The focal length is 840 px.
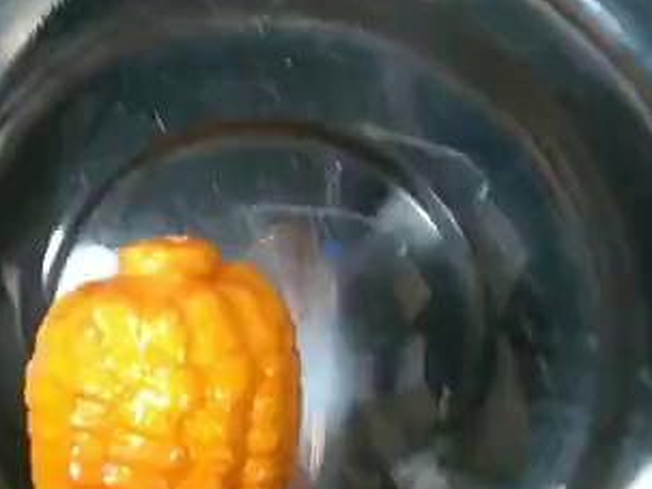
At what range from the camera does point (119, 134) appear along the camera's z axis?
21.8cm

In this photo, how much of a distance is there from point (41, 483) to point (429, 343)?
0.15m

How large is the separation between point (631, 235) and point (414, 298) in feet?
0.20

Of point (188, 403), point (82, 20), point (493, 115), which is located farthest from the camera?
point (493, 115)

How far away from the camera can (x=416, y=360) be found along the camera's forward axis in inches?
9.53

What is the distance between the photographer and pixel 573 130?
22.3 cm

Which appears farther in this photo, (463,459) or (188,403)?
(463,459)

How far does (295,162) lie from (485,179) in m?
0.05

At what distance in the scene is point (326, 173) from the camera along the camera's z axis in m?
0.23

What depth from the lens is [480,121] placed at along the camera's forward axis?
0.745 ft

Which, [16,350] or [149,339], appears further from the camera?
[16,350]

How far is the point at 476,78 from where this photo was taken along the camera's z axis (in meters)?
0.22

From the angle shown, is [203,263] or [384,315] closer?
[203,263]

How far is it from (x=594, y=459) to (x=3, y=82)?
189 mm

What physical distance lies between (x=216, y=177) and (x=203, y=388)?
0.418 feet

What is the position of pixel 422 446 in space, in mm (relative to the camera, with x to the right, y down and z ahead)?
(28, 60, 248)

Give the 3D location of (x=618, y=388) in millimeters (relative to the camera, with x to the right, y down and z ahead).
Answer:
(79, 40, 237)

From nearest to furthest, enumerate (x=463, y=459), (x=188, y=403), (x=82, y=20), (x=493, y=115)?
(x=188, y=403) → (x=82, y=20) → (x=493, y=115) → (x=463, y=459)

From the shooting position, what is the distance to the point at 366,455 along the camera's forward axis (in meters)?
0.24

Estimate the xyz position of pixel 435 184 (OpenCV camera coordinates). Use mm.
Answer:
(30, -16, 238)

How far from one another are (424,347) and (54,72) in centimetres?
12.6

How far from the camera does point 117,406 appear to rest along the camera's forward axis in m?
0.10

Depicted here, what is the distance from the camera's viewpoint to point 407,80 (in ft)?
0.72
